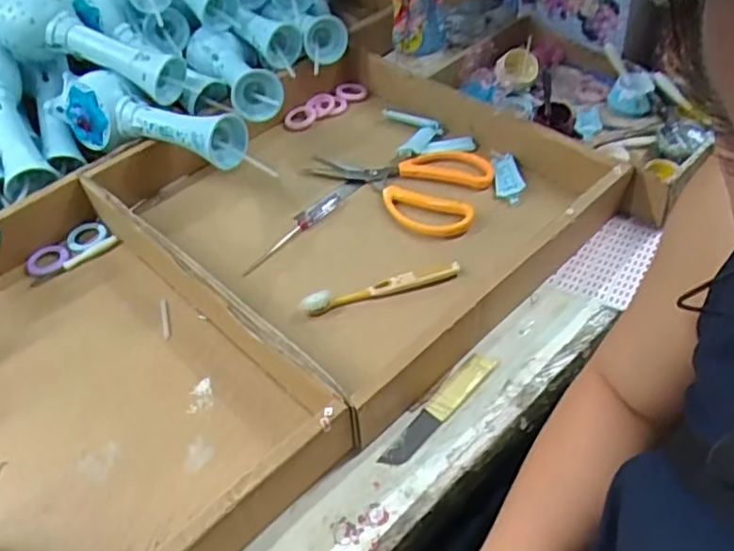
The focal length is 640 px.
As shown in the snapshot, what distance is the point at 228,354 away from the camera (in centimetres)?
50.9

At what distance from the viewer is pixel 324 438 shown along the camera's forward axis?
1.341 ft

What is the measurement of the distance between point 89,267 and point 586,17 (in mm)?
597

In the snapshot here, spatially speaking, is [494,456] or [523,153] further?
[523,153]

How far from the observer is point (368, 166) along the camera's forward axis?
670 millimetres

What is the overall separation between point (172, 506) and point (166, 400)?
0.086 metres

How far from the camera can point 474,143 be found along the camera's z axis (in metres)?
0.690

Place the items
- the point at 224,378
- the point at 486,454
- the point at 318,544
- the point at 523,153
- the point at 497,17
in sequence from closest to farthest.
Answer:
1. the point at 318,544
2. the point at 486,454
3. the point at 224,378
4. the point at 523,153
5. the point at 497,17

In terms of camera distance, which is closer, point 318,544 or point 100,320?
point 318,544

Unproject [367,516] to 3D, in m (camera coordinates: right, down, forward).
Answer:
(0.001, 0.159, 0.419)

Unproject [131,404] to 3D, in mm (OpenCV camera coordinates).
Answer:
(-179, 98, 486)

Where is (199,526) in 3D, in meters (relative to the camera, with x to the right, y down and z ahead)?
(-0.095, 0.143, 0.363)

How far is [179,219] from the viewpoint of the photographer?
615 mm

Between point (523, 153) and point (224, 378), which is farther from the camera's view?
point (523, 153)

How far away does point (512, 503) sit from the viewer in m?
0.409

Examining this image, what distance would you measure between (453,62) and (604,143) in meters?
0.202

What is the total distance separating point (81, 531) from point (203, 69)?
0.475 m

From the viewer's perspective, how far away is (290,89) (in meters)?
0.713

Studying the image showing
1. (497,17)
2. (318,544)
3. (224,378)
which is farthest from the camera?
(497,17)

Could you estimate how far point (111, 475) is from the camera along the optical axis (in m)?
0.444

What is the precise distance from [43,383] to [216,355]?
133 millimetres

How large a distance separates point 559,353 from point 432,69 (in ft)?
1.341

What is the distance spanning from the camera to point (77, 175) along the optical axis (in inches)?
23.63
